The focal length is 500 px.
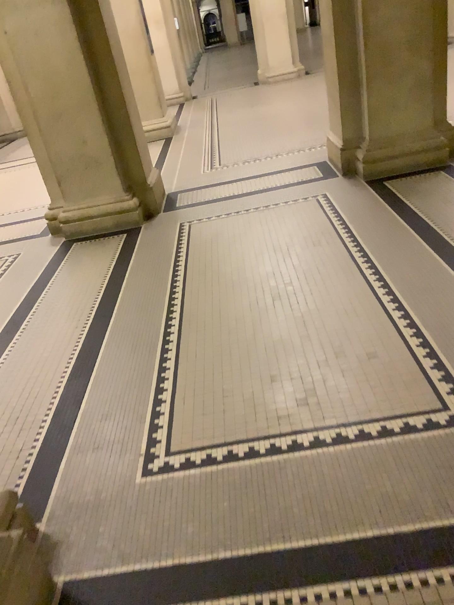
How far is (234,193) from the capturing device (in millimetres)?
4645

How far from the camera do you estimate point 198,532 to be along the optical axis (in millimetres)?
1568

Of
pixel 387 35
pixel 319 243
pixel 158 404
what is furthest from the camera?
pixel 387 35

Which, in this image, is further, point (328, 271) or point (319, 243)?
point (319, 243)

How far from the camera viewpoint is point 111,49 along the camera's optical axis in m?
4.01

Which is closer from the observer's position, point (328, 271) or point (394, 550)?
point (394, 550)

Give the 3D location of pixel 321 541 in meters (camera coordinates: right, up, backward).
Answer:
(0.28, -0.71, -1.45)

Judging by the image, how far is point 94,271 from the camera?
3660 millimetres

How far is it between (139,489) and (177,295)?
1.43m

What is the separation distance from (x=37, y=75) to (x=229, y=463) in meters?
3.43

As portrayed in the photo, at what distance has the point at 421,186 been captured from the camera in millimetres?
3893

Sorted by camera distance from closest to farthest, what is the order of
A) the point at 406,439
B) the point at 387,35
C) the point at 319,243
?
the point at 406,439 → the point at 319,243 → the point at 387,35

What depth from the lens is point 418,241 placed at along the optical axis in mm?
3055

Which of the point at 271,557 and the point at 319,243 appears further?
the point at 319,243

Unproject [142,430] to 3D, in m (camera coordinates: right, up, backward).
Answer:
(-0.34, -0.54, -2.03)

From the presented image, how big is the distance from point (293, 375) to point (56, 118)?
10.0 ft

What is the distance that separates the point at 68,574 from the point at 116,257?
2.61m

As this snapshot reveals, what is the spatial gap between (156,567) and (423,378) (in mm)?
1203

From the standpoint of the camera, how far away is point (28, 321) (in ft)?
10.3

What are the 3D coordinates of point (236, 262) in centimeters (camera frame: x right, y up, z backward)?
(7, 22, -329)

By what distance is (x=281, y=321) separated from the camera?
2545mm

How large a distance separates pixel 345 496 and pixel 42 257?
3359 mm

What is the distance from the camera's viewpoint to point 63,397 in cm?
235
